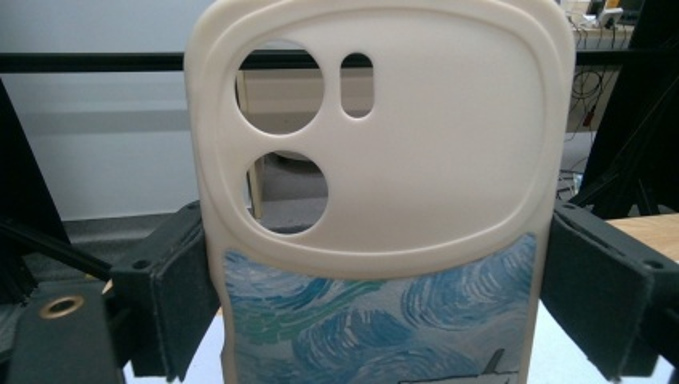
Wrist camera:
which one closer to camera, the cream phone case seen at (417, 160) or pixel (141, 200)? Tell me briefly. It's the cream phone case seen at (417, 160).
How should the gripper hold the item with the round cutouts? Gently, by its side edges
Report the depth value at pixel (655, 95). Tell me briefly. The depth is 113.3 centimetres.
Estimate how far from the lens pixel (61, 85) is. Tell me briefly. Looks like 106.5 centimetres.
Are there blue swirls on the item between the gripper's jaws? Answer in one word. Yes
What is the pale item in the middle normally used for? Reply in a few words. Protecting a phone
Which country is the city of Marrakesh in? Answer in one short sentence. Marrakesh is in Morocco.
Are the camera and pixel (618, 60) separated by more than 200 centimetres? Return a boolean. False
